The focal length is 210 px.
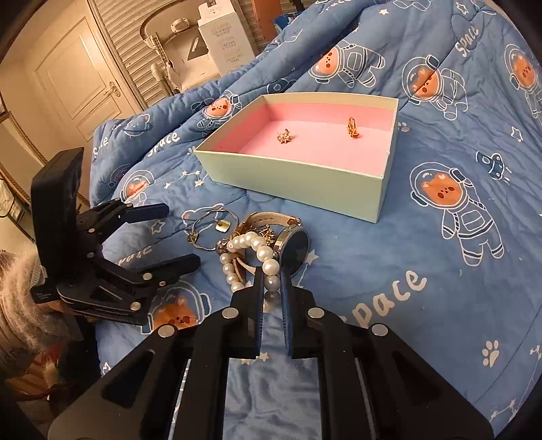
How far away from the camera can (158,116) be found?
303 millimetres

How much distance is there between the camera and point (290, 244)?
136 mm

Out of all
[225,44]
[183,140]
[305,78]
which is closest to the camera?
[305,78]

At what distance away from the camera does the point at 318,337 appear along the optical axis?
6.7 cm

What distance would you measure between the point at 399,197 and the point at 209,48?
0.600 metres

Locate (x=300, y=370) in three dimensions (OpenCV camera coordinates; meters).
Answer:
(0.018, 0.094, 0.103)

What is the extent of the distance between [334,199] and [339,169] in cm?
3.1

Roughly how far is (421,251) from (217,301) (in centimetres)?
15.9

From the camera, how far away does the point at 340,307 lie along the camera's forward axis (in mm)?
122

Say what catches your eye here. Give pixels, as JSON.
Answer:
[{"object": "pearl bracelet", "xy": [267, 260]}, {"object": "door", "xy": [77, 78]}]

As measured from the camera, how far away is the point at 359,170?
0.192 meters

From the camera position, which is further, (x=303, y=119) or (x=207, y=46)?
(x=207, y=46)

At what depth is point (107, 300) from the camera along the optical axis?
10.3 centimetres

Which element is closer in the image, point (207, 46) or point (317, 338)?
point (317, 338)

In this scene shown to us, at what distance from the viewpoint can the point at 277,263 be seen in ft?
0.389

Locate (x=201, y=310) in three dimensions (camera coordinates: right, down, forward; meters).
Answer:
(-0.054, 0.072, 0.145)

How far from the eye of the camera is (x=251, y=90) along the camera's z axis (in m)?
0.294

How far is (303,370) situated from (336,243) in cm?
9.5
